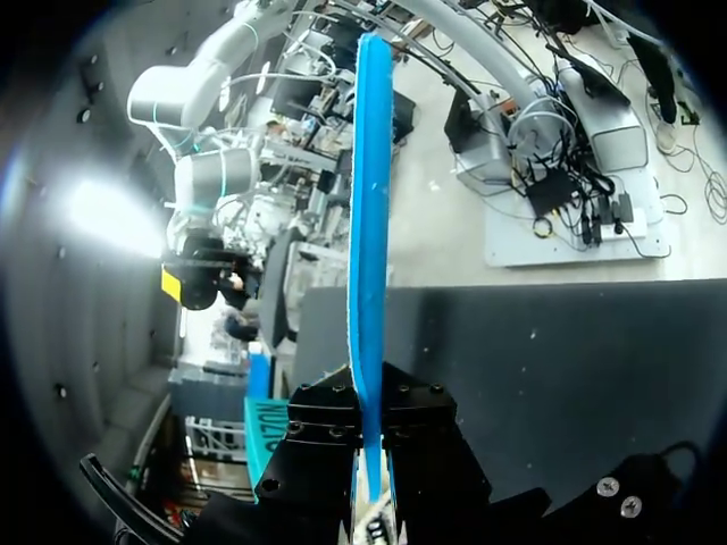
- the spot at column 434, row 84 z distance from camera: 1.586 m
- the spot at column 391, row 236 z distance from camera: 1.733 m
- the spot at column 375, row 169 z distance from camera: 0.062 m
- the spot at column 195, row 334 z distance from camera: 3.891 m
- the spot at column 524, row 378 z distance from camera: 0.154 m
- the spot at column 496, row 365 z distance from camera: 0.181 m
